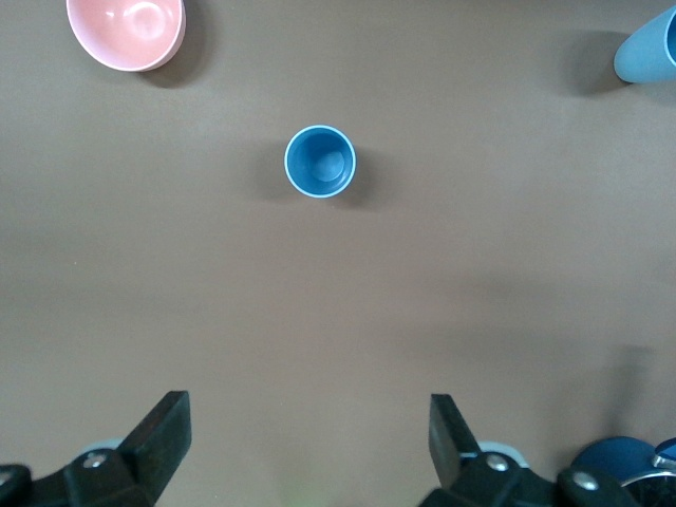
Under 420 millimeters from the camera, point 380,269?
Answer:
No
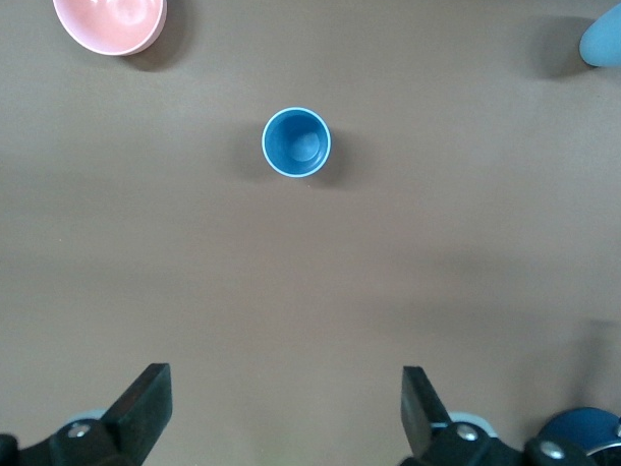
Under 1300 millimeters from the camera, point 337,58?
Answer:
Yes
